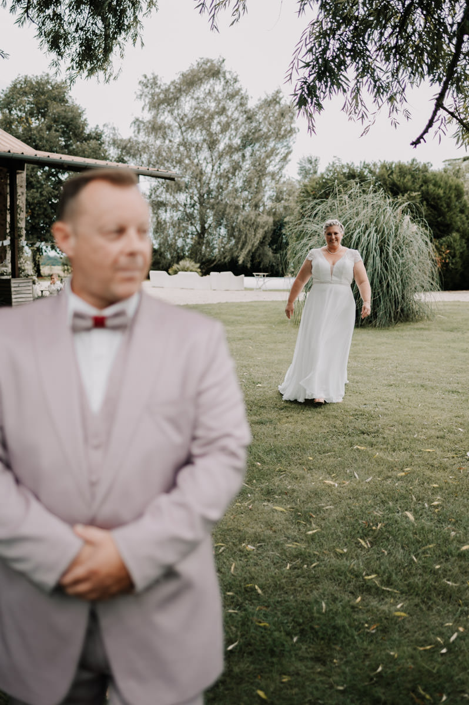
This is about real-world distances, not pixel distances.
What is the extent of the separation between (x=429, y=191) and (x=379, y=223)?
9971 mm

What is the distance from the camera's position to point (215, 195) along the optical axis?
37125 mm

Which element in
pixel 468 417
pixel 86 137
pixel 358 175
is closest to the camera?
pixel 468 417

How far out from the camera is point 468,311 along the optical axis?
16.3m

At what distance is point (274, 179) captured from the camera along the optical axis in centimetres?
3691

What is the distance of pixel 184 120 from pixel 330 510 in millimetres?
35455

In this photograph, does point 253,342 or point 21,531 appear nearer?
point 21,531

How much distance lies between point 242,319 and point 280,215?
22830 millimetres

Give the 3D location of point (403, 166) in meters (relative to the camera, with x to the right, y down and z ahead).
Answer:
(6.67, -7.35, 22.67)

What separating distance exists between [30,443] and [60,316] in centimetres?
30

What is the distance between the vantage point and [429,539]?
3.70 m

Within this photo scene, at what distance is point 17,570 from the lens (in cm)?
132

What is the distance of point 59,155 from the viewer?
1094cm

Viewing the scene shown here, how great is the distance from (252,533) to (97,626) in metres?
2.54

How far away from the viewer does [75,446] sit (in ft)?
4.18

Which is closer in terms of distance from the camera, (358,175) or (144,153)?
(358,175)

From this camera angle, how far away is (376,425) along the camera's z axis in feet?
20.2

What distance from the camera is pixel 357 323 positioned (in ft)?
46.4

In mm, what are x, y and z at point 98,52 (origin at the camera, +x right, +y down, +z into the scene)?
(-1154, -2544, 4867)

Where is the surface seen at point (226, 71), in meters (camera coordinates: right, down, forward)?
(-0.49, -17.29, 35.28)

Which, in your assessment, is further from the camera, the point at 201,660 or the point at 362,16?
the point at 362,16

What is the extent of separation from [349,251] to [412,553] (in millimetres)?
4118

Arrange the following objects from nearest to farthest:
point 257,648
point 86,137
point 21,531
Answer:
point 21,531, point 257,648, point 86,137
